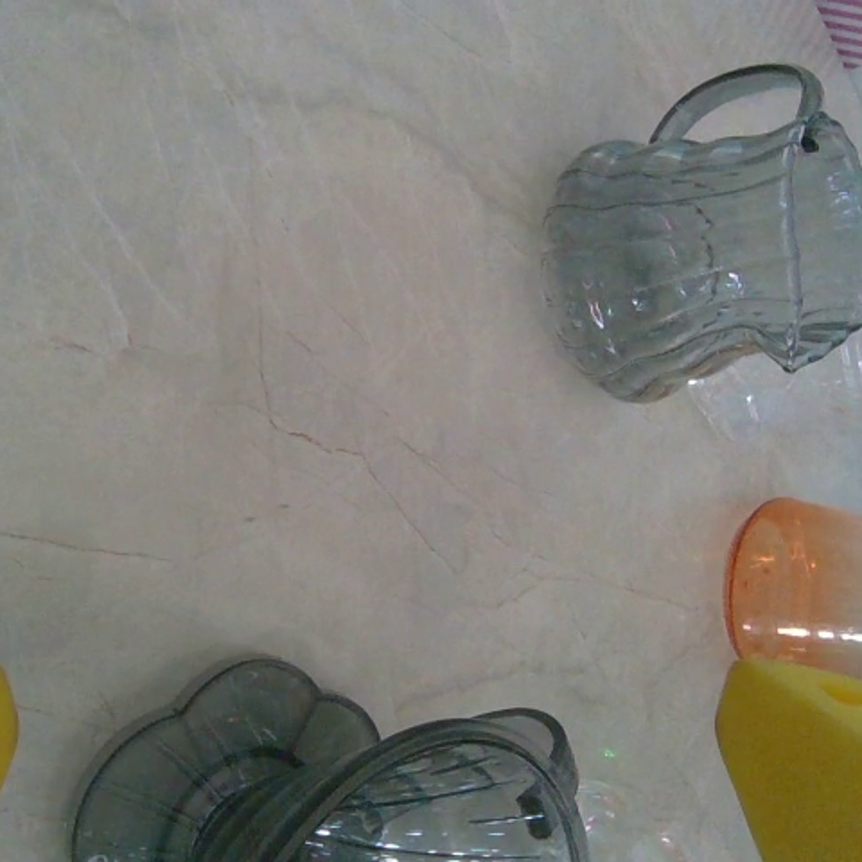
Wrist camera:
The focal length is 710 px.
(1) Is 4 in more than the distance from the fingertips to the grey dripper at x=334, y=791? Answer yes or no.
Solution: Yes.
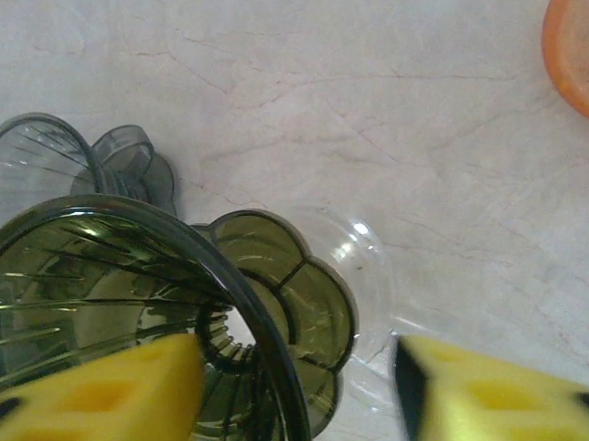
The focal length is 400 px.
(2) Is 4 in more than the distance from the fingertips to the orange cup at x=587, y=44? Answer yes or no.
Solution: No.
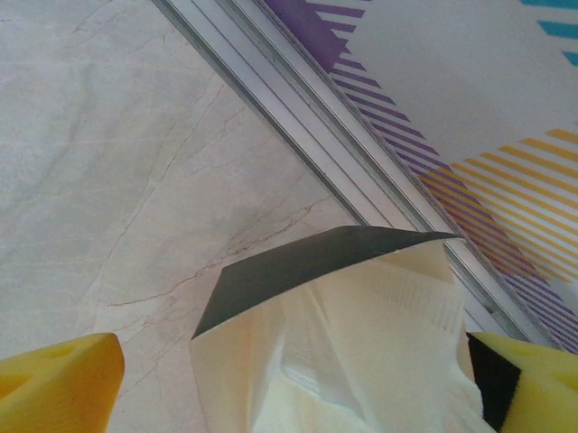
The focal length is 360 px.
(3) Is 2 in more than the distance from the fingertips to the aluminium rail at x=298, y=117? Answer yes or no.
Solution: No.
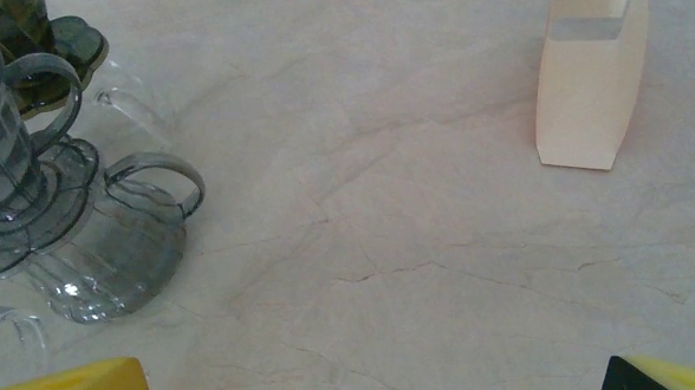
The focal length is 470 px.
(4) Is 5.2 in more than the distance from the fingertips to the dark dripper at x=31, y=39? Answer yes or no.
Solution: No.
